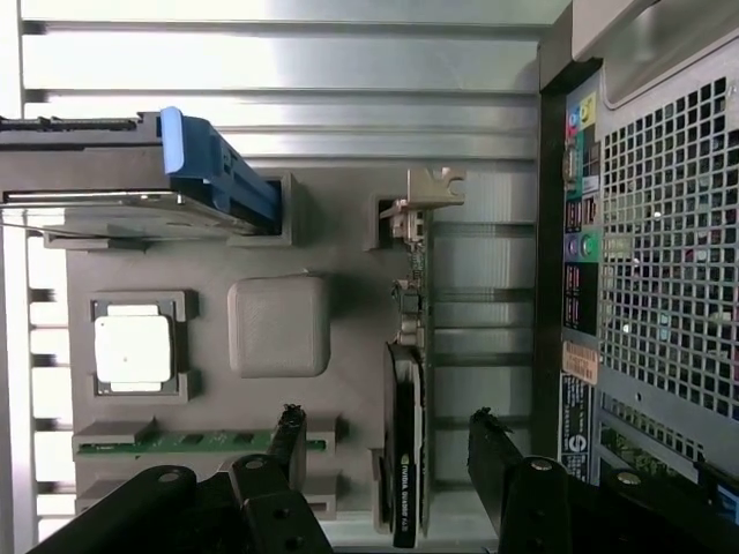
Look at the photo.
The point at (370, 120) has a depth from the camera of 11 in.
Between the point at (710, 67) and the thin edge-standing green gpu located at (404, 463), the greater distance from the camera belongs to the thin edge-standing green gpu located at (404, 463).
The point at (299, 350) has a depth from the camera of 5 in.
The 3D distance between the thin edge-standing green gpu located at (404, 463) and the point at (161, 448) comes to 6 in.
